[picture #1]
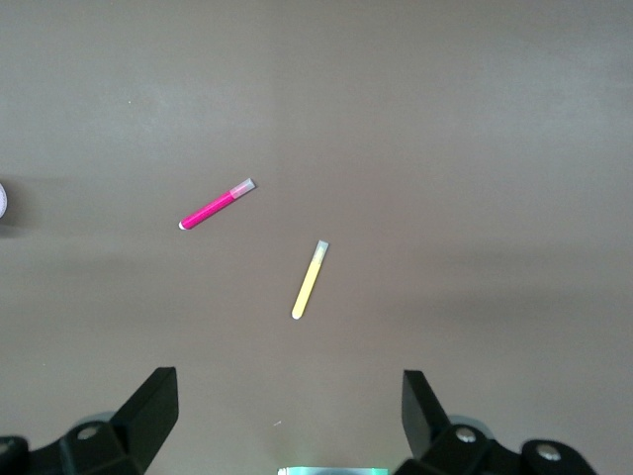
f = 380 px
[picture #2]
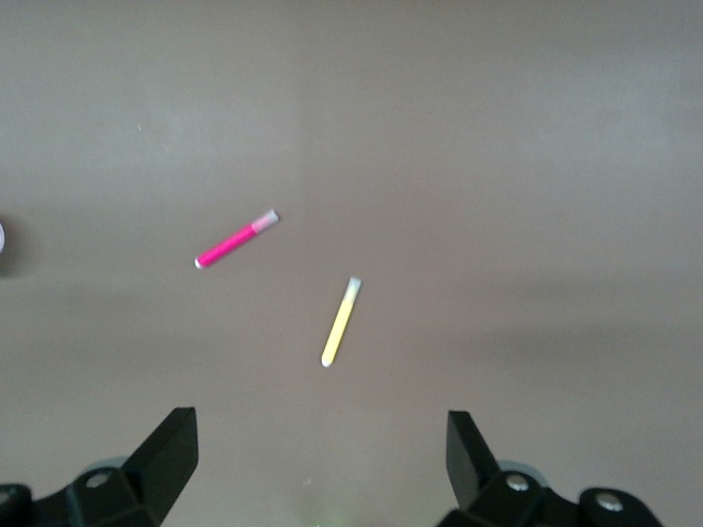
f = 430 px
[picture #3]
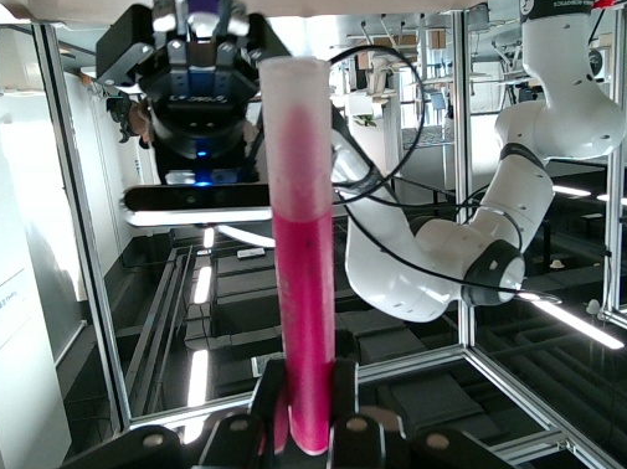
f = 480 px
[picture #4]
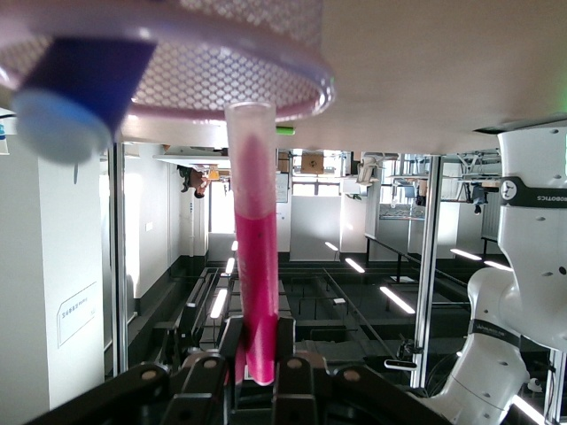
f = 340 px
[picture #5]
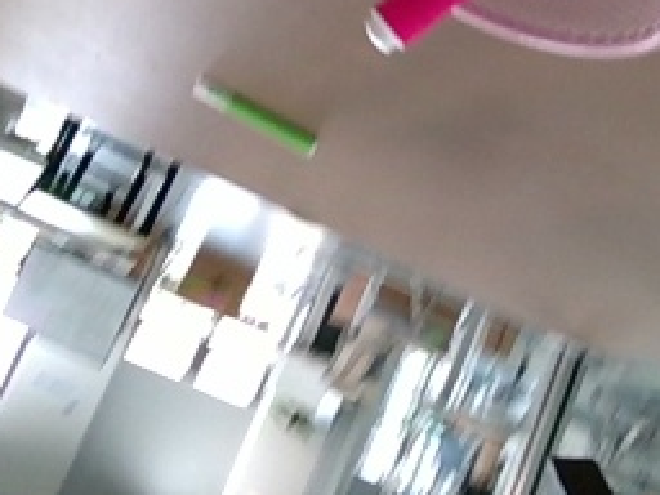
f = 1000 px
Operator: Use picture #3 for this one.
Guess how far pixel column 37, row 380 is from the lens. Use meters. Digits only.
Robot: 3.175
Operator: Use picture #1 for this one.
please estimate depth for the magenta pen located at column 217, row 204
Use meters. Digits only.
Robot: 0.580
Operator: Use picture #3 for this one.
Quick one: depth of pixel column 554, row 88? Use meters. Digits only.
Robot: 0.794
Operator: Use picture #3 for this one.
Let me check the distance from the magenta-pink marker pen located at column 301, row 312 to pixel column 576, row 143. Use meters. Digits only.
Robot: 0.816
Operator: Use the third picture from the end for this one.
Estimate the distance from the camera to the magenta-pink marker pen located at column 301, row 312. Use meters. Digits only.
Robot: 0.129
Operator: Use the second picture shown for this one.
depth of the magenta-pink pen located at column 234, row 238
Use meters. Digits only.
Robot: 0.582
